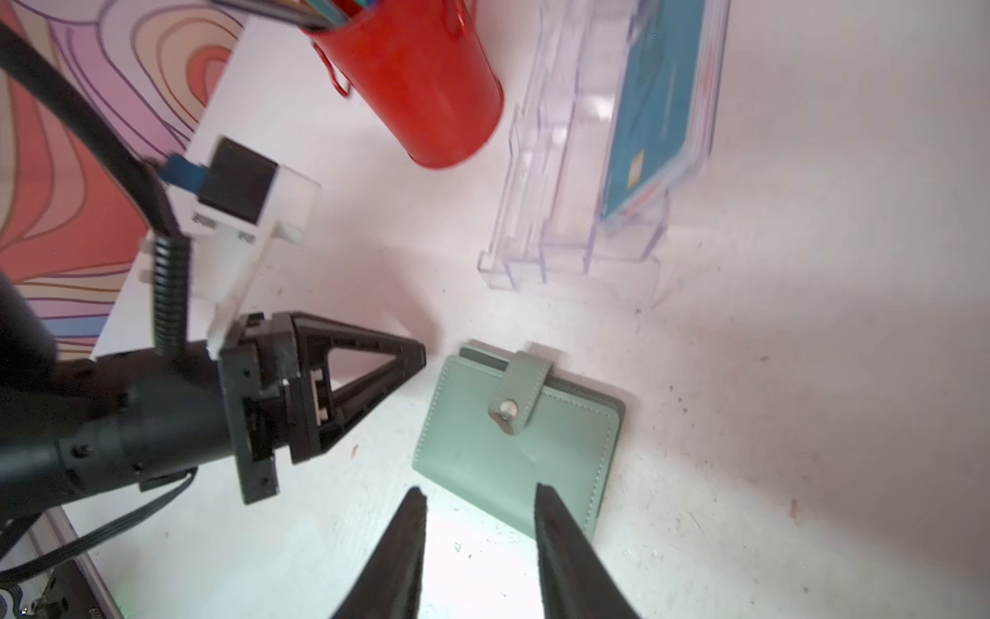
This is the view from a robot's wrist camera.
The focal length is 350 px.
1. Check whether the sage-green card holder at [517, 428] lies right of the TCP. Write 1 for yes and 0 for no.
1
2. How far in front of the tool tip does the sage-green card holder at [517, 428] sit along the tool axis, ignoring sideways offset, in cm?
about 7.6cm
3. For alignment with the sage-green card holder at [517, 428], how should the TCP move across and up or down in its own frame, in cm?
2.4cm to the right and 4.9cm down
